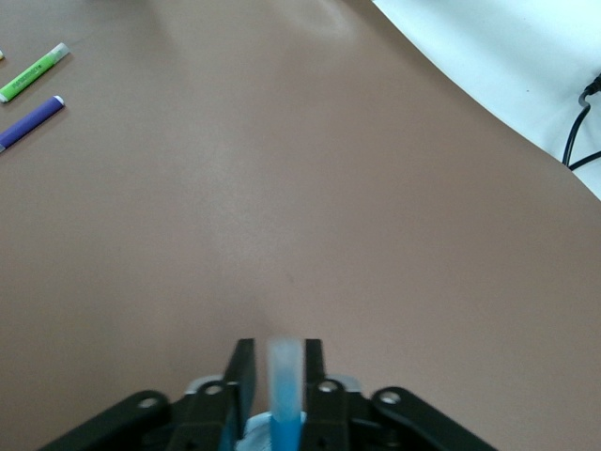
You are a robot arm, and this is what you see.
Depth to the blue marker at (283, 390), please. (Unit: millimeters) Roughly is fine.
195
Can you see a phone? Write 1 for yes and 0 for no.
0
camera to the surface at (393, 287) distance pls
(Unit: millimeters) Roughly is fine.
330
Of the surface at (588, 235) and the surface at (546, 154), which has the smaller depth?
surface at (588, 235)
